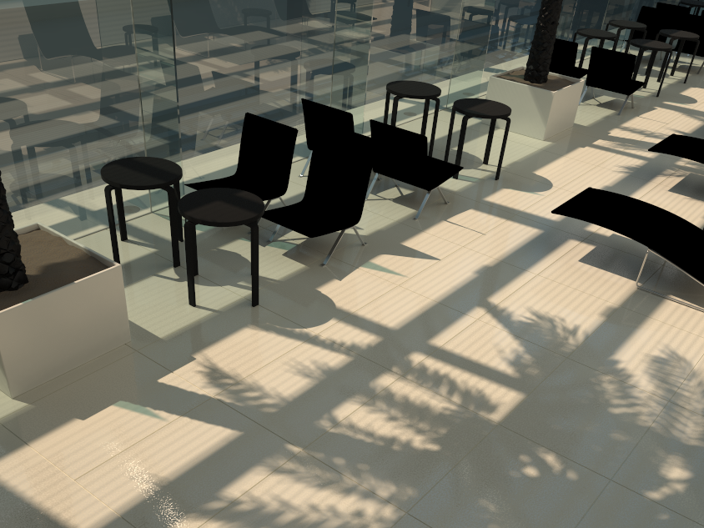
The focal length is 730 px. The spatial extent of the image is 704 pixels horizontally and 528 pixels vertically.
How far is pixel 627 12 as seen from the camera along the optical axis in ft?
50.0

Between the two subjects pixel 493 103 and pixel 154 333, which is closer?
pixel 154 333

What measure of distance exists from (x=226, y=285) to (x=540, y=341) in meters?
2.71

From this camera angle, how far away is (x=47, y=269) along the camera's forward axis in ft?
16.9

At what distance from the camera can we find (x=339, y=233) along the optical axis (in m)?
6.93

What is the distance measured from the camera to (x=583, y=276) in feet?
23.2

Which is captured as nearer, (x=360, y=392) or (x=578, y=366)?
(x=360, y=392)

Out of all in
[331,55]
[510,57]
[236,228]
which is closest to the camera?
[236,228]

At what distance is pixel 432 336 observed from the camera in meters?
5.90

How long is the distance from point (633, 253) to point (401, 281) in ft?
8.54

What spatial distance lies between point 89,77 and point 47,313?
8.53 feet

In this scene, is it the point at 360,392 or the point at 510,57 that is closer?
the point at 360,392

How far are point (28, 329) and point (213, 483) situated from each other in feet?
5.40

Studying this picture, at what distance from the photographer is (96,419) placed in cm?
466

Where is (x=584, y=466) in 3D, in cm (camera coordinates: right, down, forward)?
(152, 131, 462)

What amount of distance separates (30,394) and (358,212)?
3453 mm

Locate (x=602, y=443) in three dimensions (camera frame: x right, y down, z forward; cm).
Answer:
(171, 121, 485)

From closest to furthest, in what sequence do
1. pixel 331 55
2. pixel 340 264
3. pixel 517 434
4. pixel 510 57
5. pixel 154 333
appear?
pixel 517 434
pixel 154 333
pixel 340 264
pixel 331 55
pixel 510 57

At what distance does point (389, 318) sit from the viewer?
6104 millimetres

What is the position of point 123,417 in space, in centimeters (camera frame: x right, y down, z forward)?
(-152, 101, 471)

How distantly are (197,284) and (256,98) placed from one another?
2772mm

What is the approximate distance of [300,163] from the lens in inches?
361

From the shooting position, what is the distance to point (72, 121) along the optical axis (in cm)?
658
